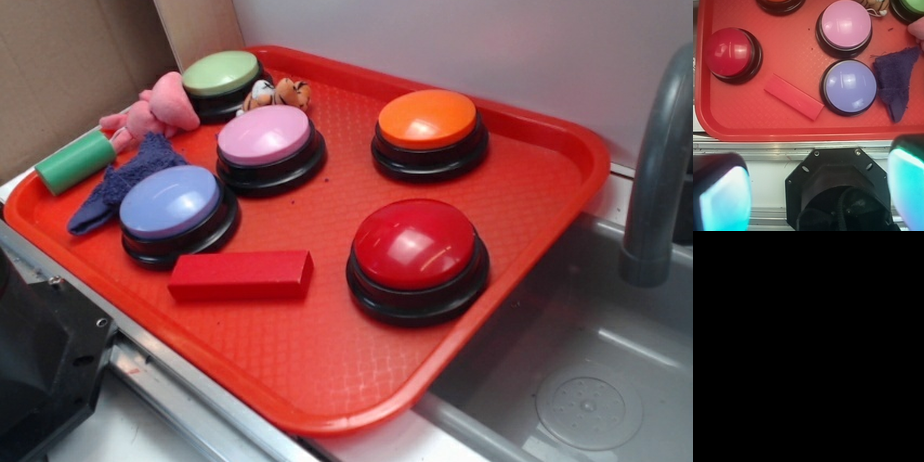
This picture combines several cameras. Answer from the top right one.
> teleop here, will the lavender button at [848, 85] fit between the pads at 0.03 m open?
No
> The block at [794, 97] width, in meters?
0.027 m
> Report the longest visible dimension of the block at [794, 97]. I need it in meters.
0.090 m
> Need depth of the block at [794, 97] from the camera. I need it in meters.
0.275 m
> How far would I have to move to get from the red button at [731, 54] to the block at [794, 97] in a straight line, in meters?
0.107 m
